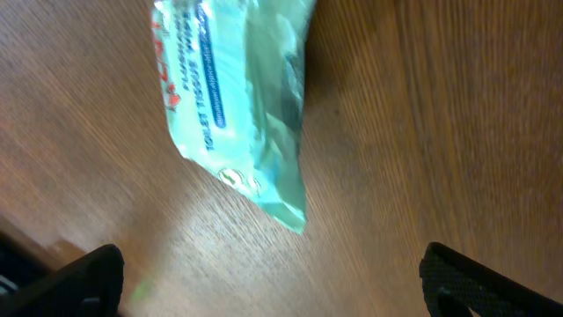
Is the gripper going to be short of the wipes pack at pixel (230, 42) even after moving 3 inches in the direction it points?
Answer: No.
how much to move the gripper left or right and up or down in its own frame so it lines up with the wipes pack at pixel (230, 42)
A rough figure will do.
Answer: 2 centimeters left, 6 centimeters up.
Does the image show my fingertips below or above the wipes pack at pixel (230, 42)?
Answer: Below.
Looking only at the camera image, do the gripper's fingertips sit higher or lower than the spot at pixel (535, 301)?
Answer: Higher.
